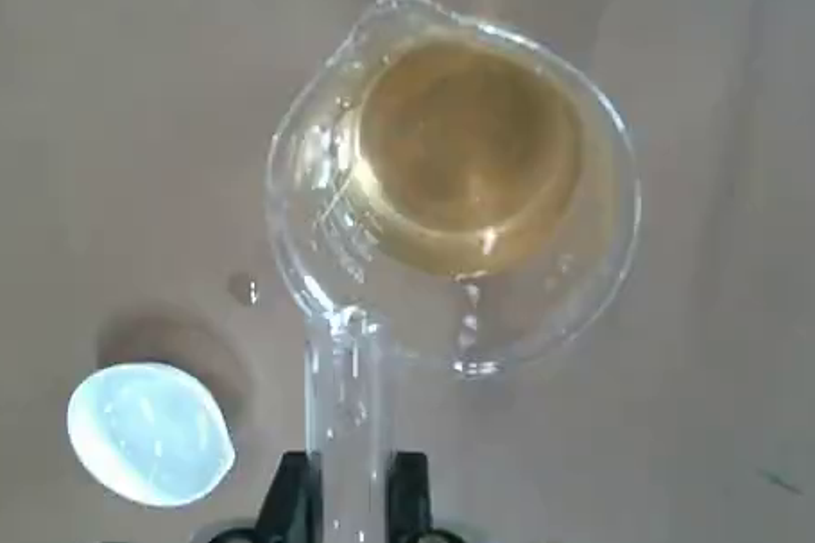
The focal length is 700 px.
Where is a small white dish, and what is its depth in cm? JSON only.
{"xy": [149, 434], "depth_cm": 27.8}
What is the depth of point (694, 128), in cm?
22.5
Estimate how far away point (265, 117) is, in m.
0.239
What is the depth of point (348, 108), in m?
0.222
